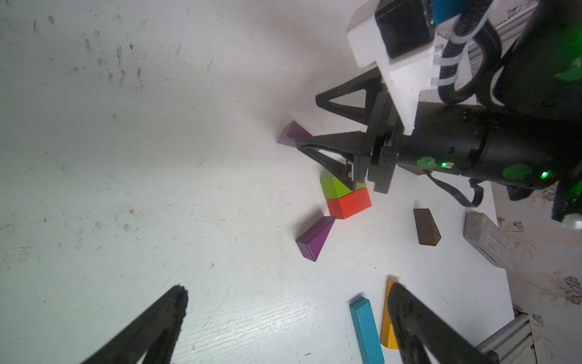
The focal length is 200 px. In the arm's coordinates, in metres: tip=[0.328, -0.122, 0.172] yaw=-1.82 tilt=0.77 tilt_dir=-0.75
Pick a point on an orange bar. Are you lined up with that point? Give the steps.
Orange bar: pixel (386, 334)
Where the gripper would land if lowered vertically: (228, 250)
Gap right in the picture ~ 0.247 m
Gap up in the picture ~ -0.131 m
Picture right, in the arm's axes = (cos(yaw), sin(yaw)) = (cos(-1.82), sin(-1.82)) = (-0.247, -0.969)
Picture up, in the arm's axes = (-sin(yaw), cos(yaw)) = (0.969, -0.247)
Move = gap right * picture right + gap up * picture up = 0.247 * (-0.247, -0.969) + (-0.131) * (0.969, -0.247) = (-0.188, -0.207) m
Goal = tip + move = (0.328, -0.122) + (-0.188, -0.207) = (0.140, -0.329) m
Distance to move = sqrt((-0.188)**2 + (-0.207)**2) = 0.280 m
Lined up (within 0.02 m)? 0.280 >= 0.02, so no
